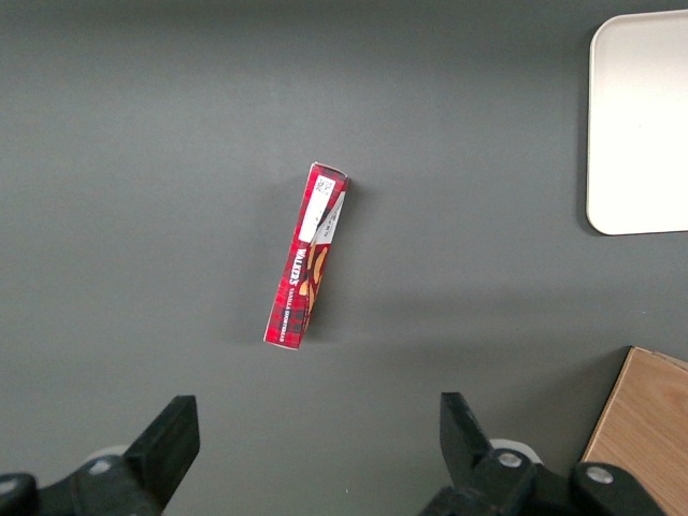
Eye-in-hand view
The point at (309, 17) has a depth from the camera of 0.520m.
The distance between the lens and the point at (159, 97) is 0.539m.
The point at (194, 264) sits 0.572m from the camera.
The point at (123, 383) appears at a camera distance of 0.602m.
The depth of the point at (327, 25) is 0.520m.
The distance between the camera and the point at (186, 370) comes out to 0.596m.
